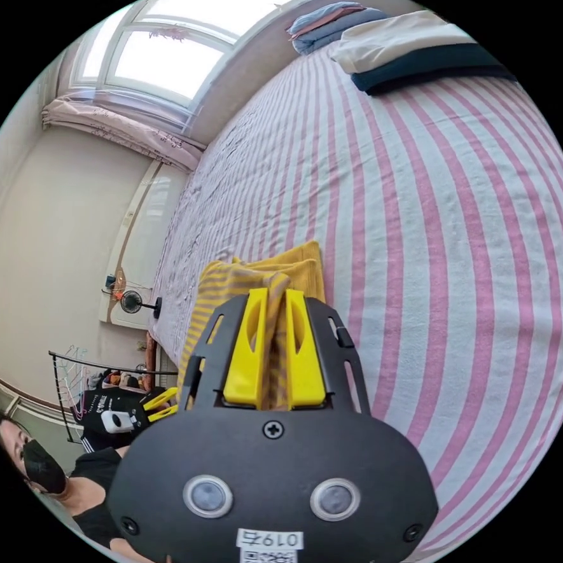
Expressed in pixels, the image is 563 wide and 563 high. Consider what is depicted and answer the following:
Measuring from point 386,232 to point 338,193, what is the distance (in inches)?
4.46

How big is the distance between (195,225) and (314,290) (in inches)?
43.98

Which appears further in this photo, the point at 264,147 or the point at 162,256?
the point at 162,256

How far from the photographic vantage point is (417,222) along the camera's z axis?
157 mm

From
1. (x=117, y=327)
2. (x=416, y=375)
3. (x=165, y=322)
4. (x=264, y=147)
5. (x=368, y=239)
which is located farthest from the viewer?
(x=117, y=327)

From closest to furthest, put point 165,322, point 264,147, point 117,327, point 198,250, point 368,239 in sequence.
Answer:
1. point 368,239
2. point 264,147
3. point 198,250
4. point 165,322
5. point 117,327

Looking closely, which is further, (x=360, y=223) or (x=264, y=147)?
(x=264, y=147)

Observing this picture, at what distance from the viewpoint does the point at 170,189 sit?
85.68 inches

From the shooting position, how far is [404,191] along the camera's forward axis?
0.570 ft

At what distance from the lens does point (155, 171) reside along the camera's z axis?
6.612 ft

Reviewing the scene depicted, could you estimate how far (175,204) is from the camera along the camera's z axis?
2.231 meters

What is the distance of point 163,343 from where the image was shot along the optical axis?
1068 mm

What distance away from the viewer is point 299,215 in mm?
320

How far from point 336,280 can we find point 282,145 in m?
0.471

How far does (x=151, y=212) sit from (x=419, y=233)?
9.367 feet

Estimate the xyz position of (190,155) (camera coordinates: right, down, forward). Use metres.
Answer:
(-1.297, -1.854, 2.024)

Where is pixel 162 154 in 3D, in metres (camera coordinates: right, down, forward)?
(-1.718, -1.896, 1.881)

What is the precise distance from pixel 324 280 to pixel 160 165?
3.220m

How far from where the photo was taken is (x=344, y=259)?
0.226 m

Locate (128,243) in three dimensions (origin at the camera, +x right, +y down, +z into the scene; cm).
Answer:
(-199.3, -53.4, 178.8)

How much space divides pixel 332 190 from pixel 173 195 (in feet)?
9.277

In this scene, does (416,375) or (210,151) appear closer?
(416,375)

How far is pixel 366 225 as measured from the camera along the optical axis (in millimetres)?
209
